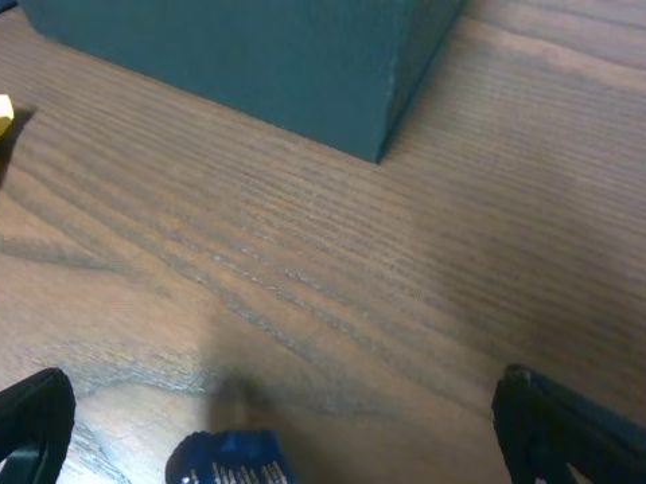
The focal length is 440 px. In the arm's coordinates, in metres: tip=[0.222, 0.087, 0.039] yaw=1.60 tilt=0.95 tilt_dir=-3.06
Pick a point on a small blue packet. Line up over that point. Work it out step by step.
Small blue packet: pixel (234, 456)
Spot straight below the gripper: (290, 428)
Error right in the image ≈ -0.014 m
Error up in the image ≈ -0.010 m
Image right, in the arm's axes = (cos(yaw), sin(yaw)) = (cos(1.60), sin(1.60)) = (-0.029, 1.000)
Image up, in the arm's axes = (-sin(yaw), cos(yaw)) = (-1.000, -0.029)
Move = error right * image right + error up * image up = -0.014 * (-0.029, 1.000) + (-0.010) * (-1.000, -0.029) = (0.010, -0.014) m
Goal = tip + move = (0.222, 0.087) + (0.010, -0.014) = (0.232, 0.073) m
Length of the move = sqrt(0.010^2 + (-0.014)^2) = 0.017 m
Lined up before moving (within 0.02 m)? 0.017 < 0.02, so yes
